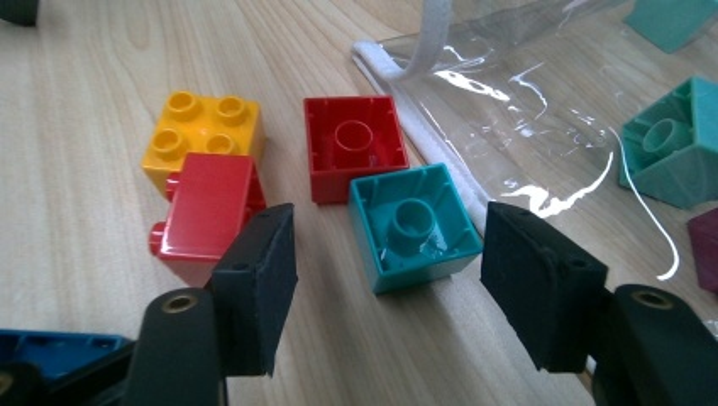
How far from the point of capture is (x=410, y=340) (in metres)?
0.114

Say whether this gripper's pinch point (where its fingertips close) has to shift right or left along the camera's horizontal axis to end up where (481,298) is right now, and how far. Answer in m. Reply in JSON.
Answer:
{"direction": "right", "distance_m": 0.032}

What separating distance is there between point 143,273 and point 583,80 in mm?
205

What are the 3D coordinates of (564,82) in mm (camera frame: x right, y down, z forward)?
(99, -58, 176)

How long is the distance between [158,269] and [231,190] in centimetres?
4.3

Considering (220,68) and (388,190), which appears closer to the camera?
(388,190)

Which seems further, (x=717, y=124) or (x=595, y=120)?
(x=595, y=120)

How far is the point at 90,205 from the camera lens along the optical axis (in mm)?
125

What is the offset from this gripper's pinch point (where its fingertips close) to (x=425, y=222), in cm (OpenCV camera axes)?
(1.0, -0.1, -1.2)

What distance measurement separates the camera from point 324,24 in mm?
181

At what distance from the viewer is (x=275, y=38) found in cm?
17.3

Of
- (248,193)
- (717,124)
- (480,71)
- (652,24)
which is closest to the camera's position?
(248,193)

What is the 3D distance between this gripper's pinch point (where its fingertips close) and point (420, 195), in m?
0.013

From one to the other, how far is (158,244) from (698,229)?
18.5 centimetres

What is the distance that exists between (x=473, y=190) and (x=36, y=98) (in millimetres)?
174

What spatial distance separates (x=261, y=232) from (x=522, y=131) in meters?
0.128

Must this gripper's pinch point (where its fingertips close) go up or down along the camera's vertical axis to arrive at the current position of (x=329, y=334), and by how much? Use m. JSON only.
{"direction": "down", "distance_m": 0.034}

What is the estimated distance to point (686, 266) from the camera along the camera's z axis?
0.134 metres

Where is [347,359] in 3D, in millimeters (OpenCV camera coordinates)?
(-3, 47, 110)

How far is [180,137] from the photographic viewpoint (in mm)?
114

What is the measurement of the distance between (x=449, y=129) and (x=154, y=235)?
0.380ft

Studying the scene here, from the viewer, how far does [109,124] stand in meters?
0.142

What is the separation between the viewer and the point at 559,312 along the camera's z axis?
6.4cm

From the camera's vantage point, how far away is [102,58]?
0.158 metres

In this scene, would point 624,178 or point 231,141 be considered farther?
point 624,178

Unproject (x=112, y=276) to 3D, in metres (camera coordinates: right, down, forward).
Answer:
(-0.077, 0.023, 0.115)

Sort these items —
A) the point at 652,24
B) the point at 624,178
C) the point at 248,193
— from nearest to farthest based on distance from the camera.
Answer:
the point at 248,193 → the point at 624,178 → the point at 652,24
